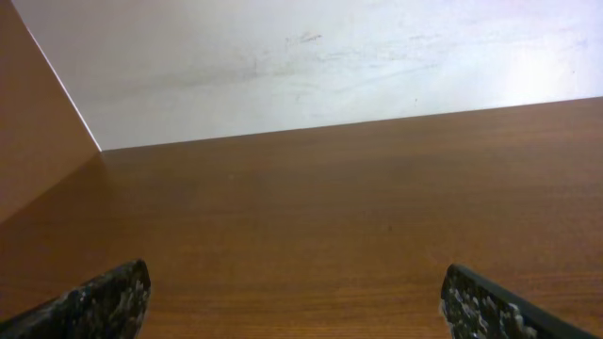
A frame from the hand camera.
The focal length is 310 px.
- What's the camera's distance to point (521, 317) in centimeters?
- 6.4 centimetres
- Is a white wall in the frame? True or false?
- true
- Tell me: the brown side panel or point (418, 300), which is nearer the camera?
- point (418, 300)
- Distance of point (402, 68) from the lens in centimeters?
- 55.4 centimetres
